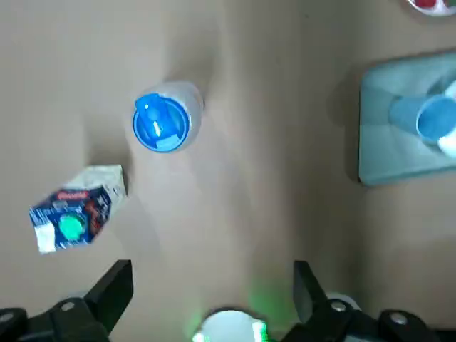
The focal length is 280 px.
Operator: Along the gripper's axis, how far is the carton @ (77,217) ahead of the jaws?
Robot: Approximately 0.234 meters.
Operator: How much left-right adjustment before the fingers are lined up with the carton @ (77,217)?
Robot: Estimate: 0.215 meters left.
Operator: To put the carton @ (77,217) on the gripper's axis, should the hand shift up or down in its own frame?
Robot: Move the gripper down.
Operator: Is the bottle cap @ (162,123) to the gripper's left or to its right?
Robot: Confirmed: left.
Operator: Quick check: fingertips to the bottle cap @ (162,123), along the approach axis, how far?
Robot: 0.159 meters in the pointing direction.
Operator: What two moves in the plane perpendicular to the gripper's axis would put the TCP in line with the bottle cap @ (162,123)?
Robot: Move 0.068 meters left and 0.087 meters up.
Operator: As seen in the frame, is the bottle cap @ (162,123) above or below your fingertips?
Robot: In the frame, the bottle cap @ (162,123) is above the fingertips.
